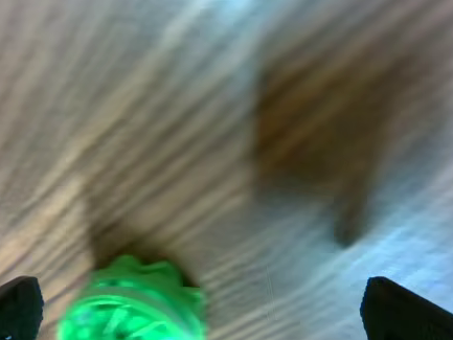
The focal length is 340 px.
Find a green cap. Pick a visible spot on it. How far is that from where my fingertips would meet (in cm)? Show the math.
Where the fingertips would meet: at (196, 297), depth ≈ 9.5 cm
Green cap: at (133, 320), depth ≈ 10.9 cm
Forward = object depth - fingertip depth = 10.9 - 9.5 = 1.4 cm
Right of the fingertips ≈ -2.0 cm
Down from the fingertips ≈ 1.3 cm
Distance = √(forward² + right² + down²) = √(1.4² + (-2.0)² + 1.3²) = 2.8 cm
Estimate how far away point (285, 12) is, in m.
0.092
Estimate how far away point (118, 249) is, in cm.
13.1
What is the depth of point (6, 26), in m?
0.110
